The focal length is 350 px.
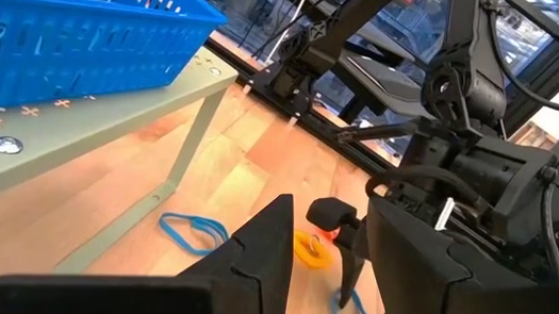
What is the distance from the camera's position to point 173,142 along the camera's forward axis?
437 millimetres

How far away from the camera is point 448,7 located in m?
0.365

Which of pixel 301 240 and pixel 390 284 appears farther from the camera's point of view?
pixel 301 240

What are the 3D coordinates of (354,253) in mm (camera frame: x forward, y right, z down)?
(368, 80, 104)

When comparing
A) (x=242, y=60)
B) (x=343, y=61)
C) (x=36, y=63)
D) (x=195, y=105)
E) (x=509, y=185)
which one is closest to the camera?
(x=36, y=63)

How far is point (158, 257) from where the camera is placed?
1.026ft

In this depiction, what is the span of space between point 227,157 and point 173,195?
4.53 inches

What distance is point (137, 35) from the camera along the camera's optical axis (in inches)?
6.61

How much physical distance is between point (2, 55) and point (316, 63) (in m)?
0.528

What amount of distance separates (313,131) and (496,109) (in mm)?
366

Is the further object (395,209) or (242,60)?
(242,60)

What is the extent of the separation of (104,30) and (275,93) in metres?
0.518

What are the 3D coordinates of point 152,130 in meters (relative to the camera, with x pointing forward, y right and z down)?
(0.435, -0.157, -0.033)

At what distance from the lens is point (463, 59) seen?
329mm

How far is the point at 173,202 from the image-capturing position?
36.6cm

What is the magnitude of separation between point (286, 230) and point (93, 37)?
0.412 feet

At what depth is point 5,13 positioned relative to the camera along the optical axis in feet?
0.376

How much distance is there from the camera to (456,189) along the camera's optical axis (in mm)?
310

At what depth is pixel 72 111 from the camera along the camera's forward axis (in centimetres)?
16.9

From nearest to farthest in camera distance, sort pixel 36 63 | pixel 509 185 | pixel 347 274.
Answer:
pixel 36 63
pixel 509 185
pixel 347 274

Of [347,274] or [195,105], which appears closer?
[347,274]

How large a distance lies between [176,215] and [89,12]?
0.250 m

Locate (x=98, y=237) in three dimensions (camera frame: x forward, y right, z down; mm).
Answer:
(297, -152, 68)
